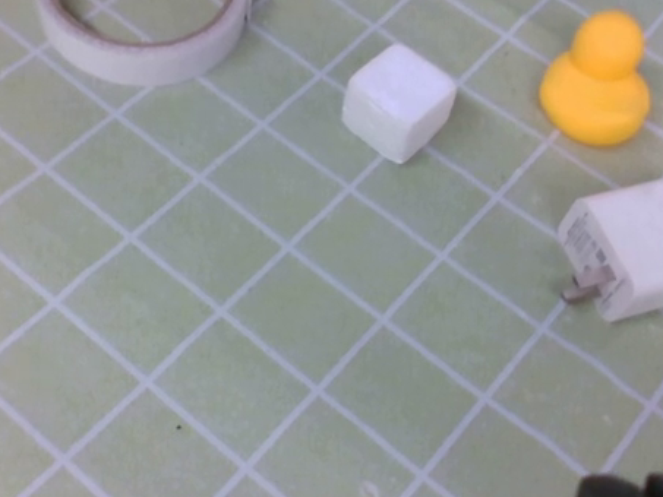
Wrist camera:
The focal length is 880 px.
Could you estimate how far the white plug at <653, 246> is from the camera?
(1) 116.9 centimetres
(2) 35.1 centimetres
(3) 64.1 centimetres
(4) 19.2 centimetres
2

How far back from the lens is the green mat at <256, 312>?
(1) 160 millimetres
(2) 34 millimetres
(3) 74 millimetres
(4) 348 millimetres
4

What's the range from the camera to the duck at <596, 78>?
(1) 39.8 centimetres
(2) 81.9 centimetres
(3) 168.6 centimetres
1

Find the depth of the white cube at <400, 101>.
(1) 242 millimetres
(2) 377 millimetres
2

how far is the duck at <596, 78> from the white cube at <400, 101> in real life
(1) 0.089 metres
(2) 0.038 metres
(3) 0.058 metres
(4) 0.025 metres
1

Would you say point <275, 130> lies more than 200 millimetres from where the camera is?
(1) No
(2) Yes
2

